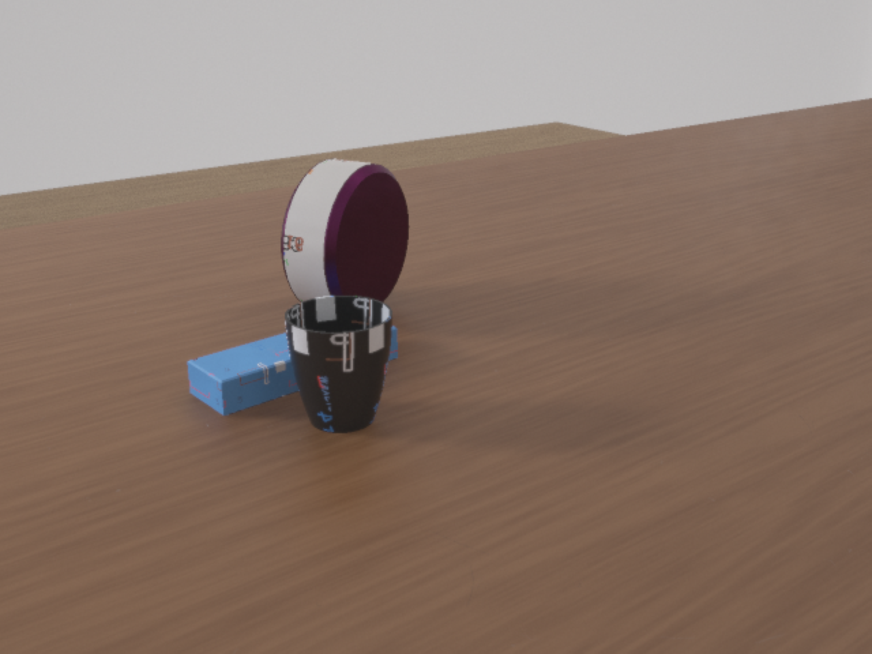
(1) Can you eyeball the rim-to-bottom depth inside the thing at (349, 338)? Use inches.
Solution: 1.6
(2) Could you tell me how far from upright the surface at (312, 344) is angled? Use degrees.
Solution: 3
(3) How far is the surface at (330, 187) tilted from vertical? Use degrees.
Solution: 55
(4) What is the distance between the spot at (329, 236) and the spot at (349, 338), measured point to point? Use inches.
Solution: 4.7
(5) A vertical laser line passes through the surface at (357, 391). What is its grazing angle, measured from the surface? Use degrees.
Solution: 11
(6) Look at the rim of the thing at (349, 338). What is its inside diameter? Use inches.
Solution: 1.7
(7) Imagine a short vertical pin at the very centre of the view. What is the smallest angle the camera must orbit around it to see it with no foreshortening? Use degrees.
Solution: 22
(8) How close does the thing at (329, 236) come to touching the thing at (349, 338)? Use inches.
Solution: 2.8
